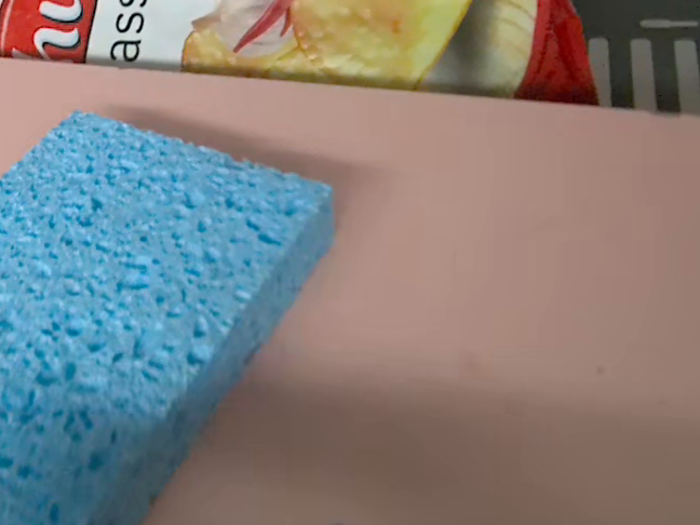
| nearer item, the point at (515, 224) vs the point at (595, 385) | the point at (595, 385) |
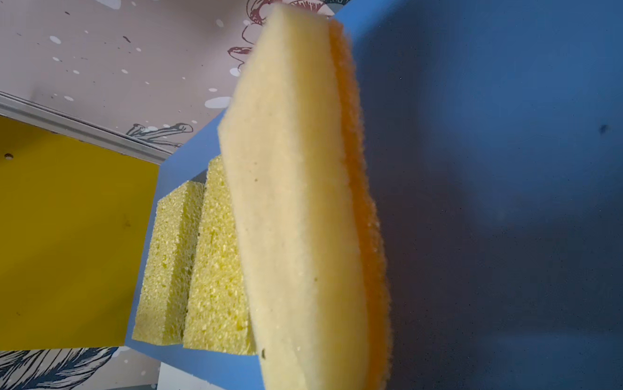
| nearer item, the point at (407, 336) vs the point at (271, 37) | the point at (271, 37) |
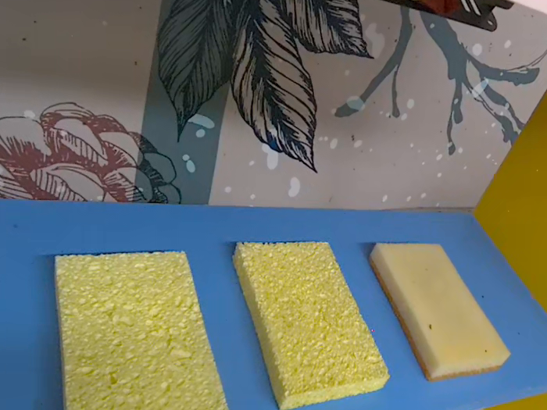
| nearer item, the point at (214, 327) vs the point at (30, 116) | the point at (214, 327) |
